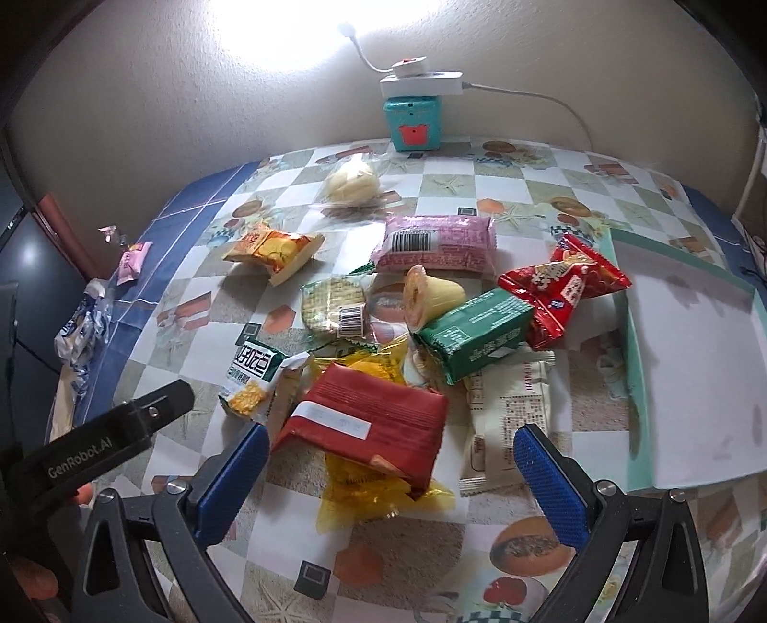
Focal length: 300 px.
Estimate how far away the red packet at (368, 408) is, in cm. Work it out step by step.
Actual size ≈ 3.9 cm
Edges: (352, 460), (378, 378)
Size in pixels = √((378 − 352)² + (460 − 378)²) = 86 px
Depth = focal length × actual size / size in pixels = 300 × 3.9 / 86 = 13.6 cm
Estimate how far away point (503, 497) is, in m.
0.149
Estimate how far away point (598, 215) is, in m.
0.263
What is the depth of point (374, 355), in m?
0.179
